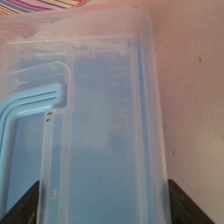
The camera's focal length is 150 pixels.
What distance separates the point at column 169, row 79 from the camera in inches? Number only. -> 8.0
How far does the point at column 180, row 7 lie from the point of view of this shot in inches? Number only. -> 8.4
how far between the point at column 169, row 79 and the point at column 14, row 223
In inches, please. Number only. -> 7.9
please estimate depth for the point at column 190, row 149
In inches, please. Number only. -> 7.2
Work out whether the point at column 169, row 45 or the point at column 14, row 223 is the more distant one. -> point at column 169, row 45
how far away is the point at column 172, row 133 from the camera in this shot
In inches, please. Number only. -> 7.6
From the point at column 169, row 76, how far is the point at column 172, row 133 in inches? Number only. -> 2.8
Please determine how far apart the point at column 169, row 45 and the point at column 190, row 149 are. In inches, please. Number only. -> 5.2
